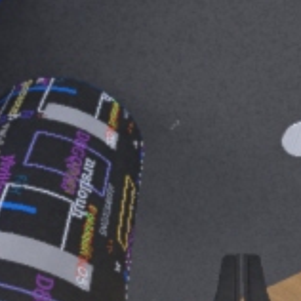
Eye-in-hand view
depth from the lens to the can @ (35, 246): 128 mm.
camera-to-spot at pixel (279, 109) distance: 193 mm.
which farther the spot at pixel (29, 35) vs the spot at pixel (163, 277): The spot at pixel (163, 277).
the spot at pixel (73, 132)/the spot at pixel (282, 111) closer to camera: The spot at pixel (73, 132).
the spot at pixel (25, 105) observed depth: 174 mm.
